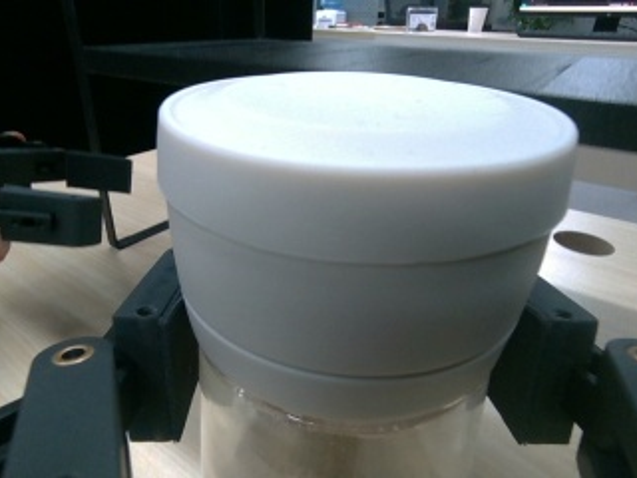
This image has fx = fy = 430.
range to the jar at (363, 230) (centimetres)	4.8
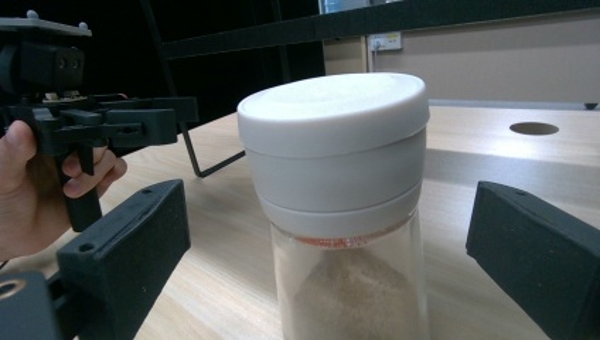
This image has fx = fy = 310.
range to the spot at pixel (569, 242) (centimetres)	6.4
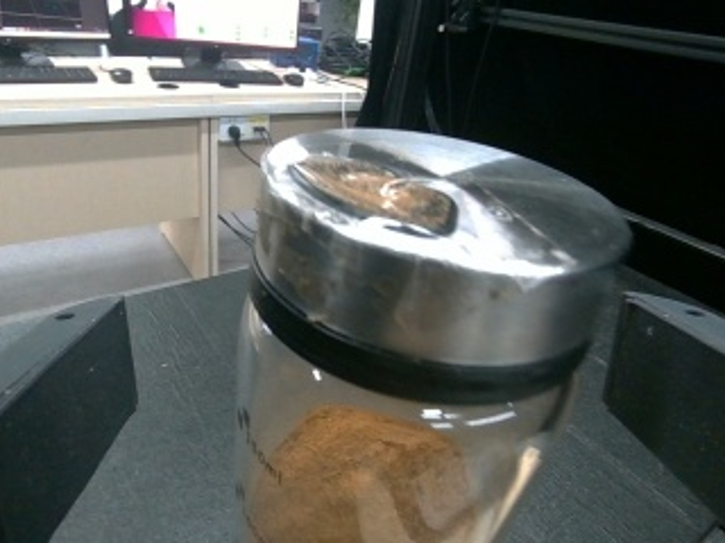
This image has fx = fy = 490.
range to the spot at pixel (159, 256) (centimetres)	199.0
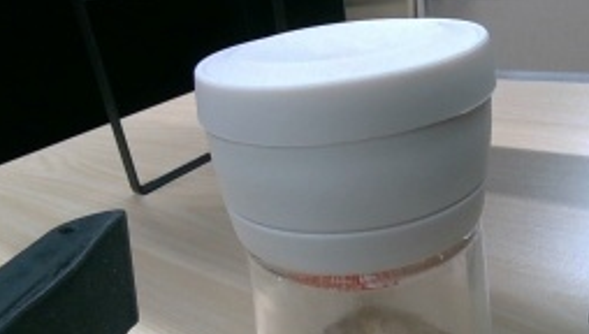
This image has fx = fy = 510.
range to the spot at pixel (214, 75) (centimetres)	9.4
